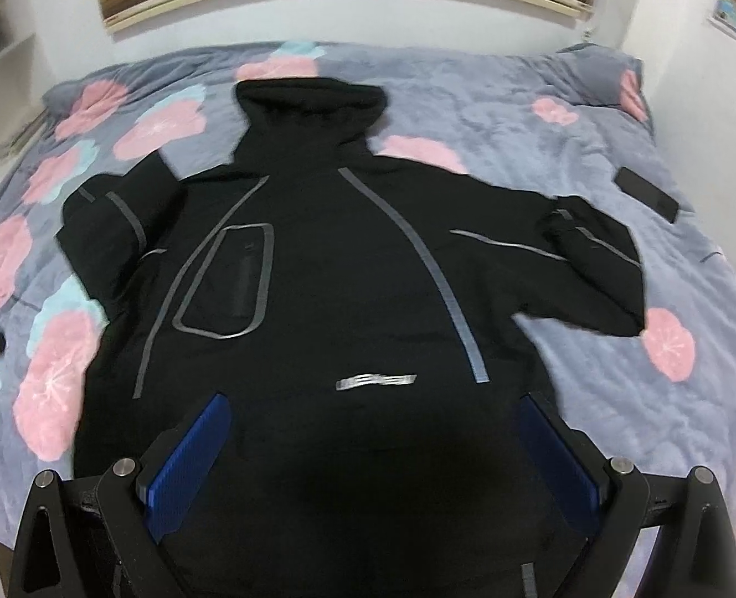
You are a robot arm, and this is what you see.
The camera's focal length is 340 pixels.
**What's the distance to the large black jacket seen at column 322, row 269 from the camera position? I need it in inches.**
roughly 16 inches

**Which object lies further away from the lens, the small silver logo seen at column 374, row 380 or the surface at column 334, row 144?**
the surface at column 334, row 144

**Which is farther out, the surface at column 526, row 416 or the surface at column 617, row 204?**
the surface at column 617, row 204

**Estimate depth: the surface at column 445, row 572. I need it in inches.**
roughly 9 inches

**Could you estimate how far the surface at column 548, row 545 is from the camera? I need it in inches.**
roughly 9 inches

